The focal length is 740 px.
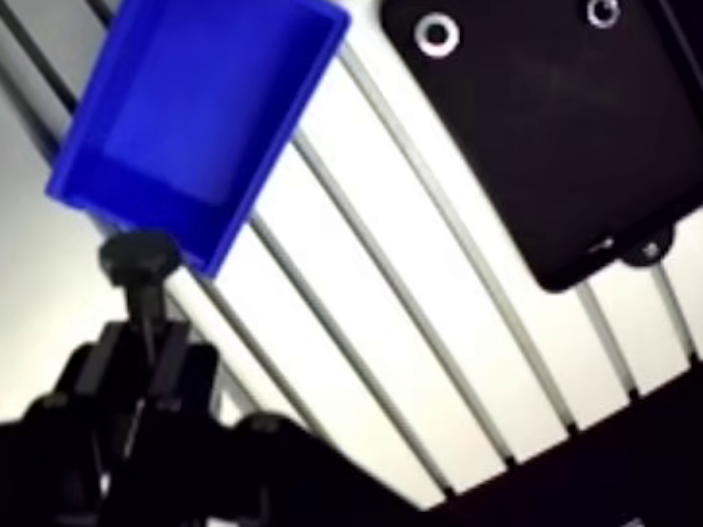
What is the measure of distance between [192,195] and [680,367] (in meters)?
0.35

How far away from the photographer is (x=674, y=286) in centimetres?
45.6

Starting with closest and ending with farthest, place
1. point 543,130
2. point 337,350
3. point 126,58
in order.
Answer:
1. point 126,58
2. point 543,130
3. point 337,350

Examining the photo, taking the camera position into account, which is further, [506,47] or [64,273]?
[64,273]

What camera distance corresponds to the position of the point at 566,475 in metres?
1.66

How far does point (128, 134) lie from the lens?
419 mm

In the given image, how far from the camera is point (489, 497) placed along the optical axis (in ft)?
5.50

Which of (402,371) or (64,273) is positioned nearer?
(64,273)

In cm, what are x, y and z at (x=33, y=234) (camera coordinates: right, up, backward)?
(-19.7, 1.9, -43.1)

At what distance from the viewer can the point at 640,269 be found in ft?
1.48

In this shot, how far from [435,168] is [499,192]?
40mm

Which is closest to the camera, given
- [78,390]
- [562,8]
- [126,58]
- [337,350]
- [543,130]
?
[78,390]

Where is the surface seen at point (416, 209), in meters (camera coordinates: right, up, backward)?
(0.038, 0.032, -0.439)

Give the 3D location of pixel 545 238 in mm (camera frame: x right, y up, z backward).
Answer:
(118, 15, -441)

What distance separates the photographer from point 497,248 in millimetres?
447

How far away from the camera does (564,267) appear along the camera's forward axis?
0.45 m

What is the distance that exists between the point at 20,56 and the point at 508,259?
32.3cm

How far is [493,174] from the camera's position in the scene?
427mm

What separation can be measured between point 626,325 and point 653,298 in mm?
25

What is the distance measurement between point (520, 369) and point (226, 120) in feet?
0.81

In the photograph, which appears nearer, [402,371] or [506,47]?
[506,47]

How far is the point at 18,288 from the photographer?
17.51 inches

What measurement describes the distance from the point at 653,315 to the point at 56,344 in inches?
15.59
